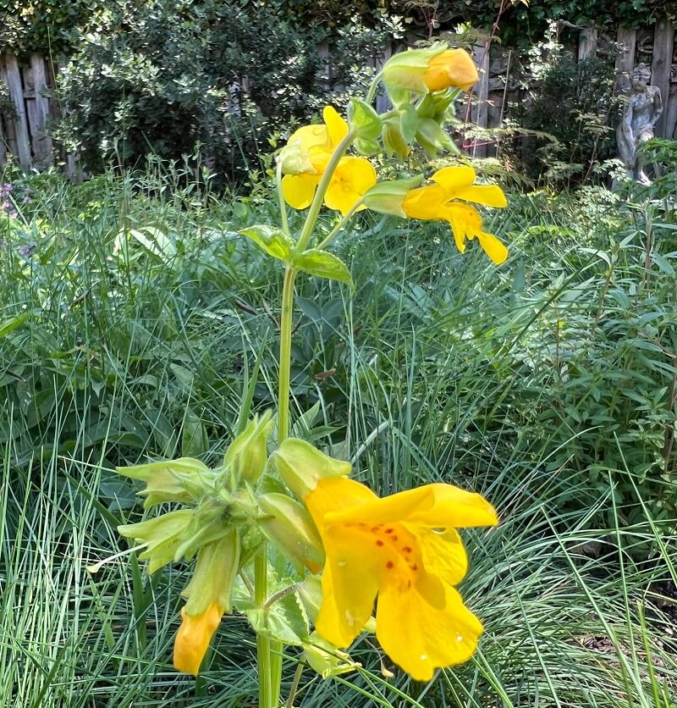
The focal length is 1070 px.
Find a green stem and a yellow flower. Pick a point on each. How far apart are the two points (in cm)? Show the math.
Green stem: pixel (284, 356), depth ~ 21.2 cm
Yellow flower: pixel (397, 570), depth ~ 19.9 cm
Gap across the image ~ 4.5 cm
Depth gap = 21.2 - 19.9 = 1.3 cm
Straight-line distance = sqrt(gap across the image**2 + depth gap**2) = sqrt(4.5**2 + 1.3**2) = 4.7 cm
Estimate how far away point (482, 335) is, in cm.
30.4
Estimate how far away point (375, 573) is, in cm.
19.9
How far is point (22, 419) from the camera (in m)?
0.280
